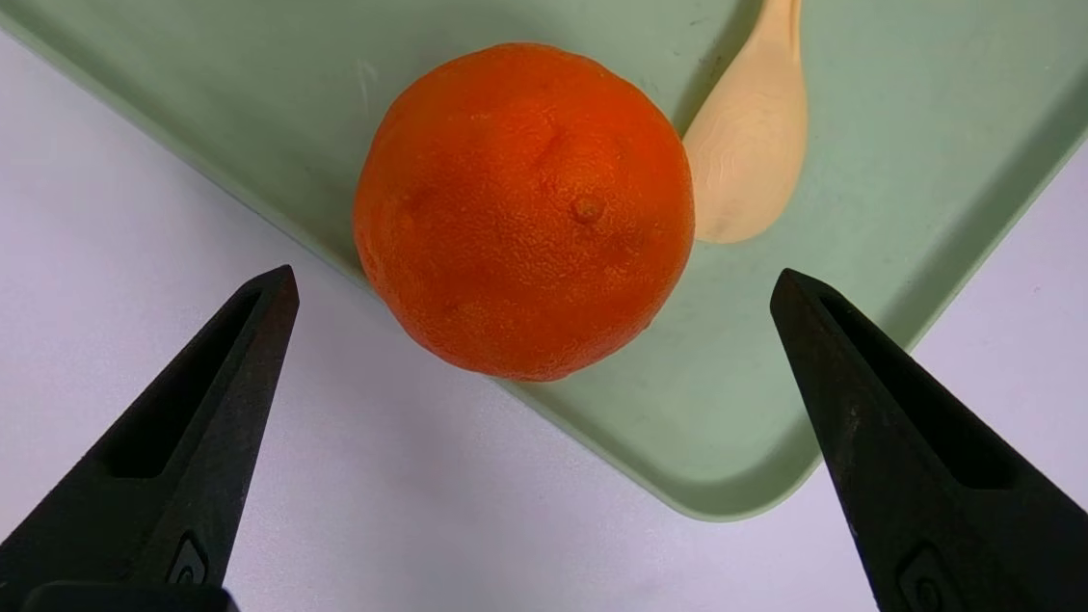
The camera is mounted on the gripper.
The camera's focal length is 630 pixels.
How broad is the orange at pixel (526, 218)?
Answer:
6.7 cm
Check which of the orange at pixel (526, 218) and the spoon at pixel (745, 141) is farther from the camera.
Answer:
the spoon
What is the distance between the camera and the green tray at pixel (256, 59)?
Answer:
16.5 cm
